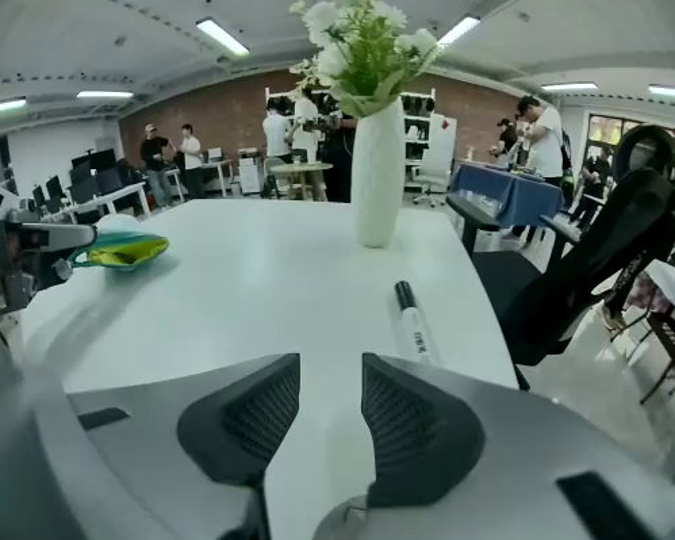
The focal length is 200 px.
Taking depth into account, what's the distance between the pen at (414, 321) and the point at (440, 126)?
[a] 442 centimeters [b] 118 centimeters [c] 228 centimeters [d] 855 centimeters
a
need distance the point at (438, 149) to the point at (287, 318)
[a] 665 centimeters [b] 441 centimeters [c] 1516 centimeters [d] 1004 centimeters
b
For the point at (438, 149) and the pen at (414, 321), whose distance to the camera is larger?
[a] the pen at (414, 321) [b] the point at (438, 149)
b
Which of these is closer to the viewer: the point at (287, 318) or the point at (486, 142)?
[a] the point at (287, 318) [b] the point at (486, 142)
a
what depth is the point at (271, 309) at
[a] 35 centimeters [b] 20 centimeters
b
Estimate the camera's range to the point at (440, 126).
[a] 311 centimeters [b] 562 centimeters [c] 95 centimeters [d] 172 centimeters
a
